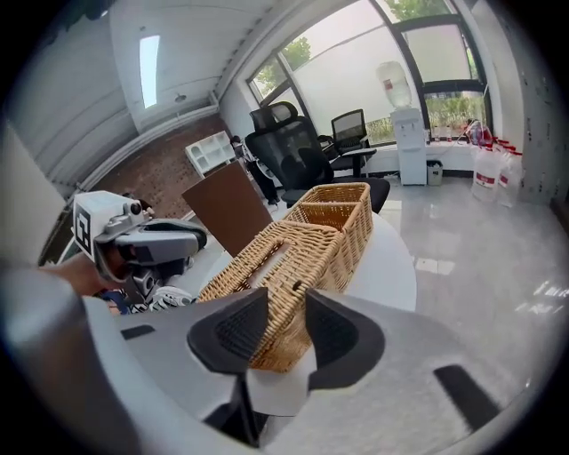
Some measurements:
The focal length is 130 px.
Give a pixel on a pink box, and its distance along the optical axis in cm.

No pink box in view, so I can't say.

